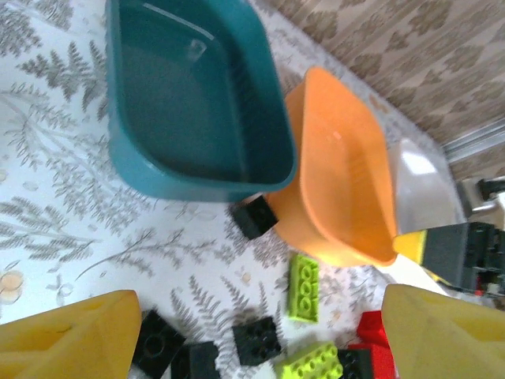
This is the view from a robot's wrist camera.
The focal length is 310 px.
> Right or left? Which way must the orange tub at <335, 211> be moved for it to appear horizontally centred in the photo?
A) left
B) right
A
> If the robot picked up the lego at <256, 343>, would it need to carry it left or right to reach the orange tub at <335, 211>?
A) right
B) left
A
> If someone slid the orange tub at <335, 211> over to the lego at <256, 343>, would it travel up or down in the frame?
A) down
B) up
A
